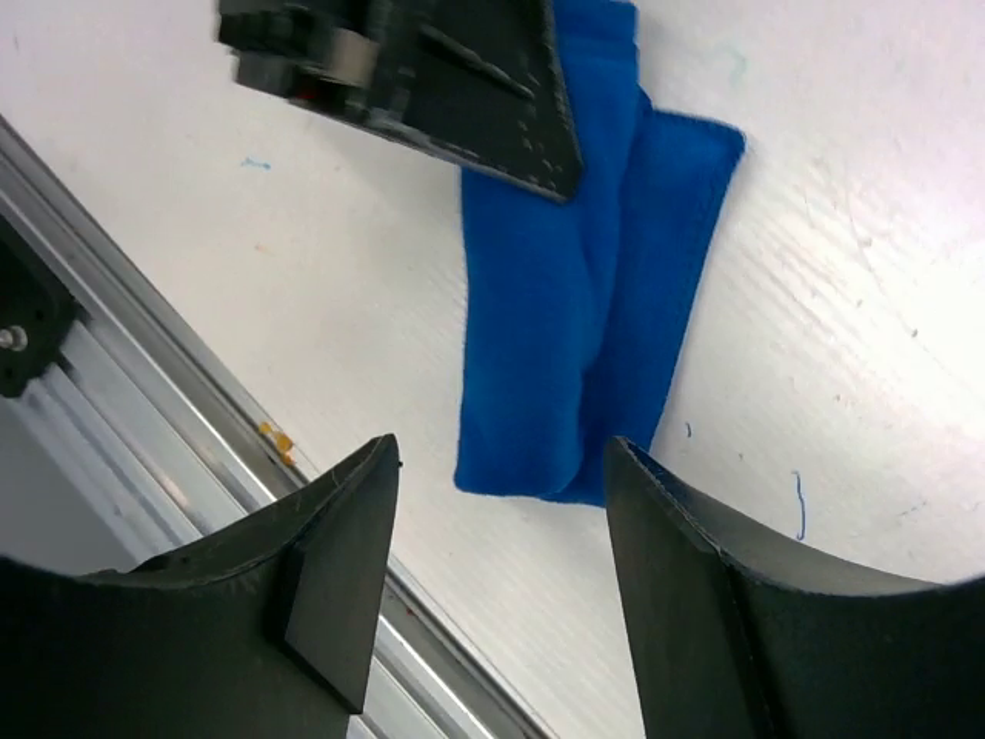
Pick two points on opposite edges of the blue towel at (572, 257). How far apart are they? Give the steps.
Real size ~ 15.1 cm
Opposite edges: (499, 494), (636, 51)
Size in the image = sqrt((636 - 499)**2 + (494 - 51)**2) = 464 px
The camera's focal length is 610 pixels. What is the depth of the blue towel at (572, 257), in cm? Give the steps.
Distance = focal length * real size / size in the image = 610 * 15.1 / 464 = 19.9 cm
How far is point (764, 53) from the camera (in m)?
0.20
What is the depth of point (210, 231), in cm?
27.9
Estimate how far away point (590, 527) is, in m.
0.23
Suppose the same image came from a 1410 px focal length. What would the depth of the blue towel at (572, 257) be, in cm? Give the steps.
Distance = focal length * real size / size in the image = 1410 * 15.1 / 464 = 45.9 cm
